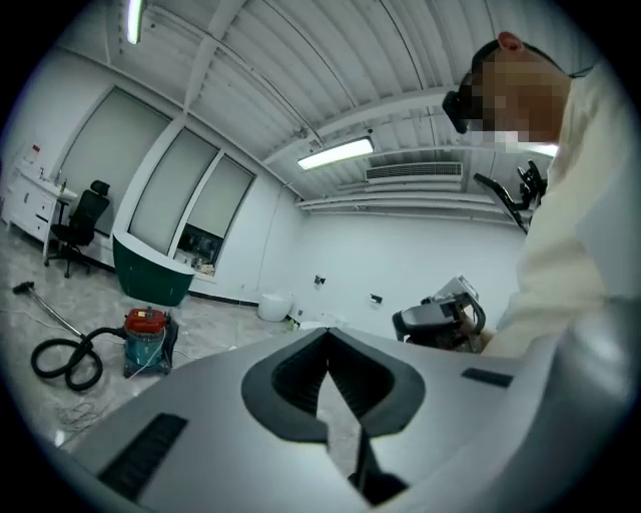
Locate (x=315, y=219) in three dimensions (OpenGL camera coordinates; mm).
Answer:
(-181, 851, -3509)

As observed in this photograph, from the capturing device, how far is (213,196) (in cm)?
230.2

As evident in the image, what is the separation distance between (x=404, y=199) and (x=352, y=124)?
1.267m

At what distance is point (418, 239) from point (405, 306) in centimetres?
100.7

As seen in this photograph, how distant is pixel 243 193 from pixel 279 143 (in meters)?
1.215

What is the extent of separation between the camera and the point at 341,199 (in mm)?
2665

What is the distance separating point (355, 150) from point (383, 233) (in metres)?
1.400

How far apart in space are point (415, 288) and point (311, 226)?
2494mm

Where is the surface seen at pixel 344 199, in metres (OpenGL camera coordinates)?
(0.369, 1.018, -2.636)

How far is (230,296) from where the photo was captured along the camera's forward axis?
264.2cm

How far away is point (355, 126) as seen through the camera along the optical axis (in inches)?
59.53

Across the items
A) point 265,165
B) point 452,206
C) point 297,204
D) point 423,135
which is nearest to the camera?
point 423,135

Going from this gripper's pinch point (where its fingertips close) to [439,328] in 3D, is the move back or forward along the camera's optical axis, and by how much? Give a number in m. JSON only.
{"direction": "forward", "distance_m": 0.035}

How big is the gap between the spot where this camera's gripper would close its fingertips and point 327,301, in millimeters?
2620

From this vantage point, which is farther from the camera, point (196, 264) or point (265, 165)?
point (265, 165)

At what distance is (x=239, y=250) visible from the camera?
2696 mm

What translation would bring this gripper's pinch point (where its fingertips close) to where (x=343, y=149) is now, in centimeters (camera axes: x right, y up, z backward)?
(22.5, 133.6, -149.1)

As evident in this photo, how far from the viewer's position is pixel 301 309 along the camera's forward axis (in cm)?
284.4

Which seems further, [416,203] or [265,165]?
[265,165]

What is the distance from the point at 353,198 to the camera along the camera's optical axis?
2.504 m

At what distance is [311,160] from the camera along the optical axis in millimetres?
1971

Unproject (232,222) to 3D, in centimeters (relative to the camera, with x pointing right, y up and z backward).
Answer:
(-172.2, 62.7, -258.8)

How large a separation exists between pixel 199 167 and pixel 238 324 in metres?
2.708

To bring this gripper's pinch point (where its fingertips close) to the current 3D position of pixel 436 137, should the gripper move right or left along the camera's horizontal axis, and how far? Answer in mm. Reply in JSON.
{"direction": "right", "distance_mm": 1234}

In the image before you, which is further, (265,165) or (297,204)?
(297,204)

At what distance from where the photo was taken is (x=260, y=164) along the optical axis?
2.586 m

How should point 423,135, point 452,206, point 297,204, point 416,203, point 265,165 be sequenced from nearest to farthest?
point 423,135
point 452,206
point 416,203
point 265,165
point 297,204
